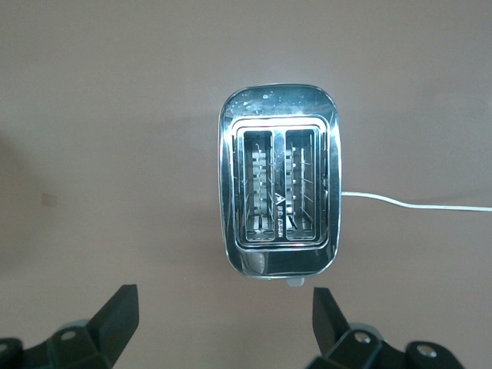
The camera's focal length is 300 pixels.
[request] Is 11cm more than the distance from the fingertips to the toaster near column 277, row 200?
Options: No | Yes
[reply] No
